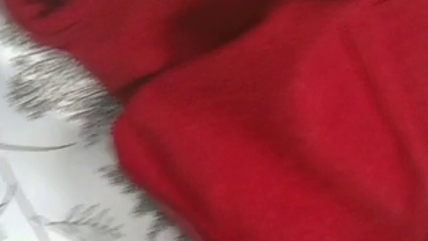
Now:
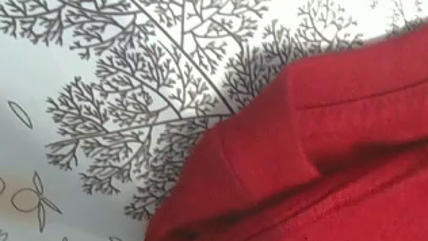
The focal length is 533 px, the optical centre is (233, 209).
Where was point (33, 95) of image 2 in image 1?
out of view
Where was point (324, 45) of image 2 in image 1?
out of view
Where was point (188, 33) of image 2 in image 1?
out of view
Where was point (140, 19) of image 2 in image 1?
out of view
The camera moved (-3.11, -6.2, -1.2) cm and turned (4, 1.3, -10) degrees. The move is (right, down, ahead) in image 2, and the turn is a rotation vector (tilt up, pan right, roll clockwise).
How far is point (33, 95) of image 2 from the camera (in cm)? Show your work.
In image 1: out of view, so can't triangulate
Depth by eye ≈ 11.8 cm
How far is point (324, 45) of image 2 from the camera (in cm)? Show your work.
In image 1: out of view, so can't triangulate
Depth by eye ≈ 13.9 cm
